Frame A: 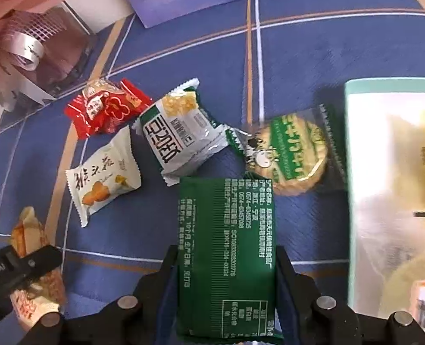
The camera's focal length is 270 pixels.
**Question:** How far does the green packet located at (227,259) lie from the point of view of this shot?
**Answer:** 10.2 cm

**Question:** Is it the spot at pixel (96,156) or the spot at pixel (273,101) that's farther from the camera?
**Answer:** the spot at pixel (96,156)

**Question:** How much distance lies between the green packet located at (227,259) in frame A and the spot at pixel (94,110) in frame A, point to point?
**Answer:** 19.2 cm

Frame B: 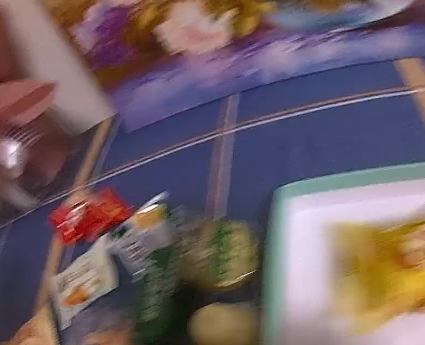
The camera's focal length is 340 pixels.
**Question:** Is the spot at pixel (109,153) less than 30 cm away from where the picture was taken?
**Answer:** nope

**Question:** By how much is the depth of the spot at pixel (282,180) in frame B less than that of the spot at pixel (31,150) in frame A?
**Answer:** 7.0 cm

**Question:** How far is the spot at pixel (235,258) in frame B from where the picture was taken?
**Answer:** 22.0 cm

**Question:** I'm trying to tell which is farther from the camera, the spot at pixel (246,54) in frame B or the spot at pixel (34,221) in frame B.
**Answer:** the spot at pixel (34,221) in frame B

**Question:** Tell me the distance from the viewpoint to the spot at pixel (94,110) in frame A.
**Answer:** 22.4 cm

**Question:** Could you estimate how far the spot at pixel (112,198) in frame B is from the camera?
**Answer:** 36.3 cm

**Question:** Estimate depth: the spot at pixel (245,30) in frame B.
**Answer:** 34.8 cm

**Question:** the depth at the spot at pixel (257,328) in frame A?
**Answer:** 9.2 cm

